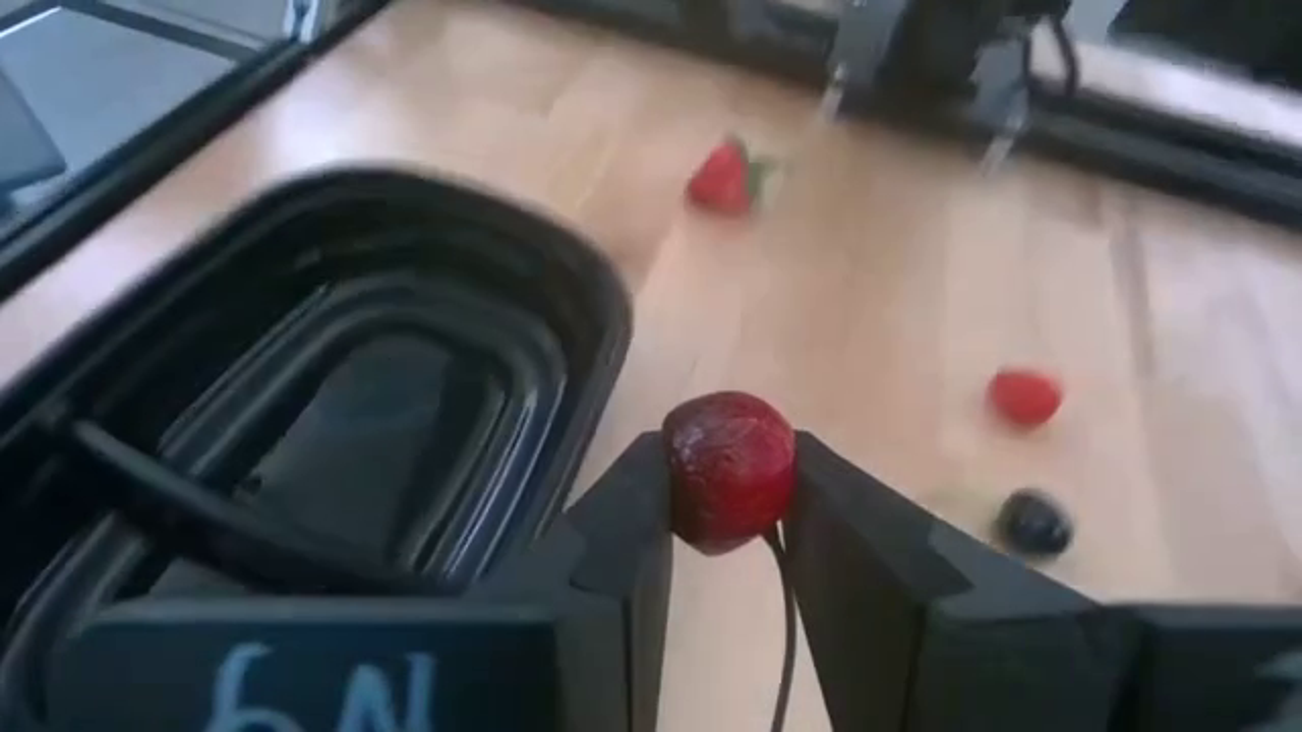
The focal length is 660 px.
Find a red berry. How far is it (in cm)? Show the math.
Pixel: (729, 438)
Edge pixels: (724, 392), (739, 546)
Span in pixels = √((739 - 724)² + (546 - 392)²) = 155 px
Real span ≈ 2.2 cm
Distance = focal length · real span / span in pixels = 660 · 2.2 / 155 = 9.4 cm
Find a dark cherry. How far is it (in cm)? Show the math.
Pixel: (1032, 521)
Edge pixels: (1034, 489), (1034, 556)
Span in pixels = 556 - 489 = 67 px
Real span ≈ 2.5 cm
Distance = focal length · real span / span in pixels = 660 · 2.5 / 67 = 24.6 cm
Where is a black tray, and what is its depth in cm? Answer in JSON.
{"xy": [354, 364], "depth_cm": 25.6}
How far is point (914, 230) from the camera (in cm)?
36.9
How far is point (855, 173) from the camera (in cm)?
39.3
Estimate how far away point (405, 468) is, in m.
0.242
